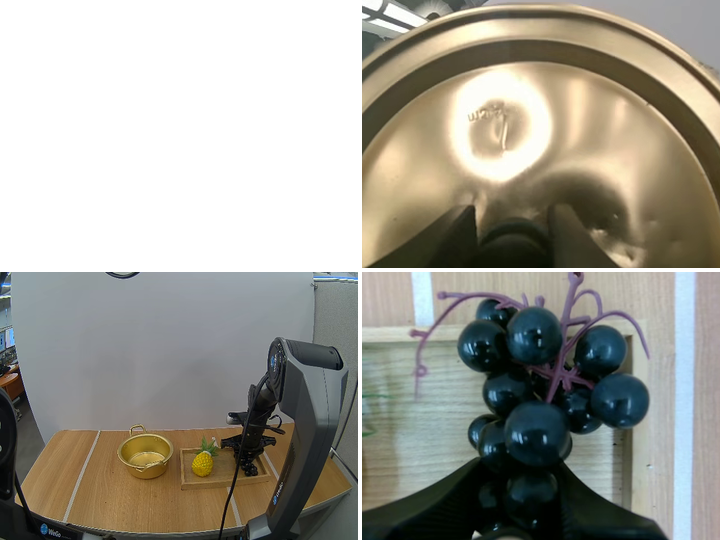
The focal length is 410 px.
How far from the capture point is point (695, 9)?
0.365 meters

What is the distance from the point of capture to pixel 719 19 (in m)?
0.363

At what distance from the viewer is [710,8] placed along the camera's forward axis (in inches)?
14.31

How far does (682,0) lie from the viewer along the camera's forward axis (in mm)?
366

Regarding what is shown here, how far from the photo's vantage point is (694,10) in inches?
14.36
